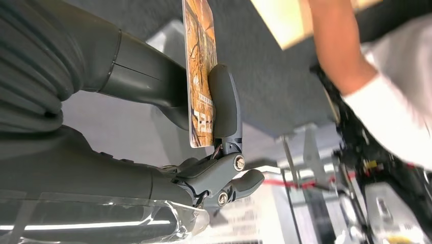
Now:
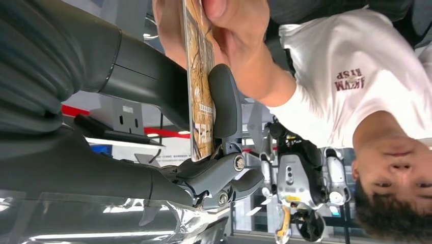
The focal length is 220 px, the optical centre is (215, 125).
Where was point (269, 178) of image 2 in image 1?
[356, 216]
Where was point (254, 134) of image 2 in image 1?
[314, 166]
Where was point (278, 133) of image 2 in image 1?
[354, 161]
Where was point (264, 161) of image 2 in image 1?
[343, 197]
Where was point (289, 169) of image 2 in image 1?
[380, 202]
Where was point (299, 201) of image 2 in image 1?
[409, 241]
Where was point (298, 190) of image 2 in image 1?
[403, 228]
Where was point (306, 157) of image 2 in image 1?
[400, 185]
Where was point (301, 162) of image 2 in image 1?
[395, 191]
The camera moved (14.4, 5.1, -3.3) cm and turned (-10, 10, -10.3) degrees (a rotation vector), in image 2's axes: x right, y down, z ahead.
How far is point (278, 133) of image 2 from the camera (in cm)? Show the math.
Match in image 1: (354, 161)
Lens distortion: small
With the camera's turn undone = (354, 161) rotated by (10, -10, 10.3) degrees = (299, 140)
Parallax in x = 299 - 278 = 21 px
Pixels from centre = 299 - 215 = 84 px
Depth = (focal length * move right - pixels from centre * move ahead) / parallax = (220 * 14.4 - 84 * (-3.3)) / 21 = (3168 - (-277.2)) / 21 = 3445.2 / 21 = 164.1 cm
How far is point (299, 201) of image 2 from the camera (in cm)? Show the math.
Match in image 1: (409, 241)
Lens distortion: small
With the camera's turn undone = (409, 241) rotated by (10, -10, 10.3) degrees = (323, 209)
Parallax in x = 323 - 299 = 24 px
Pixels from centre = 323 - 215 = 108 px
Depth = (focal length * move right - pixels from centre * move ahead) / parallax = (220 * 14.4 - 108 * (-3.3)) / 24 = (3168 - (-356.4)) / 24 = 3524.4 / 24 = 146.8 cm
